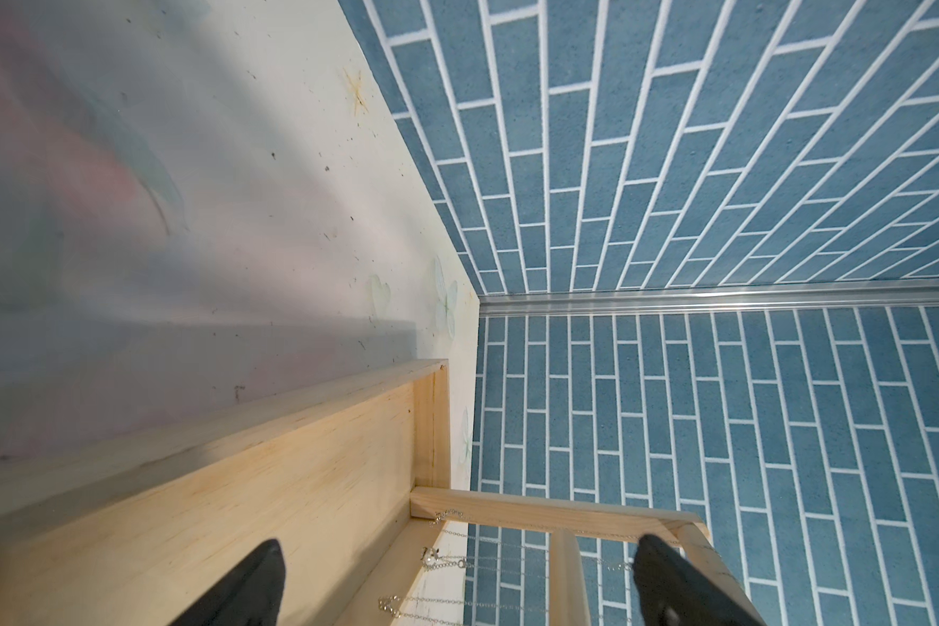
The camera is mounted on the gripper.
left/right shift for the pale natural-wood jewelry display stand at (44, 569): 10 cm left
